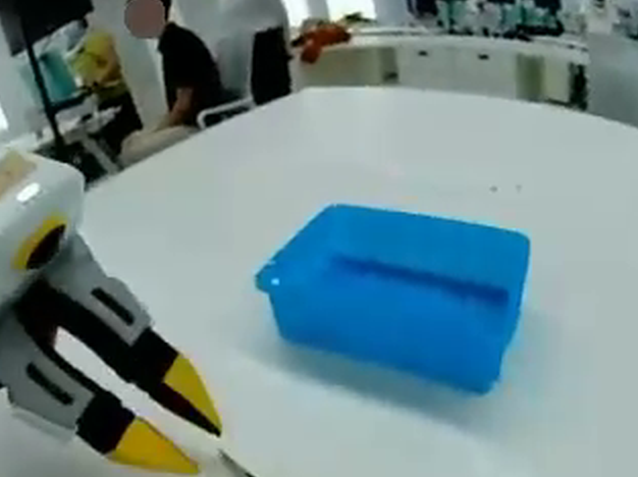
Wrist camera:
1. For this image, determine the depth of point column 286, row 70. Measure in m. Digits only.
2.41
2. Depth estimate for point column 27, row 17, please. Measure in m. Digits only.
1.36
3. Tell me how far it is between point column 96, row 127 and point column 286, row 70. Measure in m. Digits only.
1.10
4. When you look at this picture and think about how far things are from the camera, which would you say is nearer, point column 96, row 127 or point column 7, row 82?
point column 96, row 127
